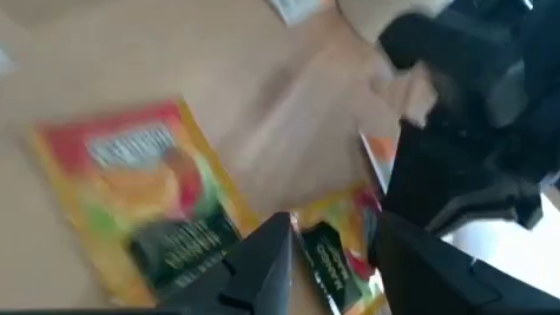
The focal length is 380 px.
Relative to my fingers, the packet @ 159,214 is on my left.
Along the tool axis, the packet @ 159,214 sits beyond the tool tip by 4cm.
